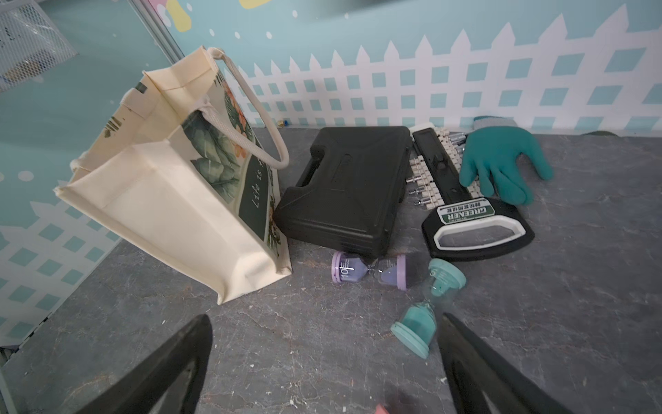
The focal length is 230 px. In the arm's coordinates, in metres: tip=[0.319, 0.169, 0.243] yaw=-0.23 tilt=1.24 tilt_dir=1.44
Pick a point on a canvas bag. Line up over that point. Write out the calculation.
Canvas bag: at (176, 178)
Where the gripper would land: (386, 400)
Error right in the image: about -0.175 m
Error up in the image: about 0.159 m
Image right, in the arm's axes = (cos(yaw), sin(yaw)) = (cos(-0.23), sin(-0.23)) = (0.974, -0.228)
Image up, in the arm's axes = (-sin(yaw), cos(yaw)) = (0.228, 0.974)
Move = error right * image right + error up * image up = -0.175 * (0.974, -0.228) + 0.159 * (0.228, 0.974) = (-0.134, 0.195) m
Goal = tip + move = (0.319, 0.169) + (-0.134, 0.195) = (0.185, 0.364) m
Length of the move = sqrt((-0.134)^2 + 0.195^2) = 0.237 m
Lined up before the move (within 0.02 m)? 0.237 >= 0.02, so no
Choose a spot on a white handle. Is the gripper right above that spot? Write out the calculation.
White handle: at (210, 114)
Where the gripper would land: (386, 400)
Error right in the image: about -0.120 m
Error up in the image: about 0.197 m
Image right, in the arm's axes = (cos(yaw), sin(yaw)) = (cos(-0.23), sin(-0.23)) = (0.974, -0.228)
Image up, in the arm's axes = (-sin(yaw), cos(yaw)) = (0.228, 0.974)
Move = error right * image right + error up * image up = -0.120 * (0.974, -0.228) + 0.197 * (0.228, 0.974) = (-0.072, 0.219) m
Goal = tip + move = (0.319, 0.169) + (-0.072, 0.219) = (0.247, 0.388) m
Length of the move = sqrt((-0.072)^2 + 0.219^2) = 0.231 m
Lined up (within 0.02 m)? 0.231 >= 0.02, so no
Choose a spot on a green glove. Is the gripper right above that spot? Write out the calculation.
Green glove: at (495, 145)
Where the gripper would land: (386, 400)
Error right in the image: about 0.235 m
Error up in the image: about 0.298 m
Image right, in the arm's axes = (cos(yaw), sin(yaw)) = (cos(-0.23), sin(-0.23)) = (0.974, -0.228)
Image up, in the arm's axes = (-sin(yaw), cos(yaw)) = (0.228, 0.974)
Move = error right * image right + error up * image up = 0.235 * (0.974, -0.228) + 0.298 * (0.228, 0.974) = (0.297, 0.237) m
Goal = tip + move = (0.319, 0.169) + (0.297, 0.237) = (0.616, 0.406) m
Length of the move = sqrt(0.297^2 + 0.237^2) = 0.380 m
Lined up (within 0.02 m)? 0.380 >= 0.02, so no
